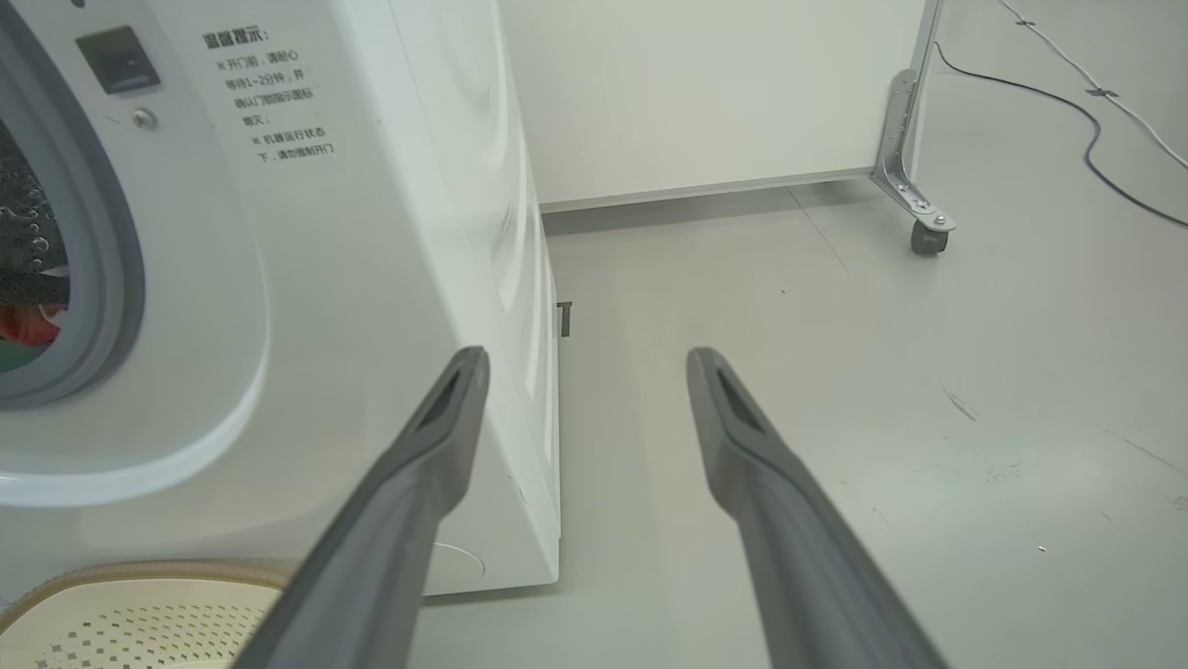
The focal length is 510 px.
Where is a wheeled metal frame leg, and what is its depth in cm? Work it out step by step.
Position in the image: (933, 226)
Endpoints: (888, 104), (926, 252)
Apparent span = sqrt((926 - 888)^2 + (252 - 104)^2) = 153 px
Real span ≈ 22.0 cm
Distance from the camera = focal length * real span / apparent span = 510 * 22.0 / 153 = 73.3 cm
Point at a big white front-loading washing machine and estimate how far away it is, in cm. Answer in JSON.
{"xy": [244, 100], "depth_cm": 16.0}
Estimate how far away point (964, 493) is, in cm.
45.0
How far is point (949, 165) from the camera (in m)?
0.892
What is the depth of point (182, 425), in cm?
28.5
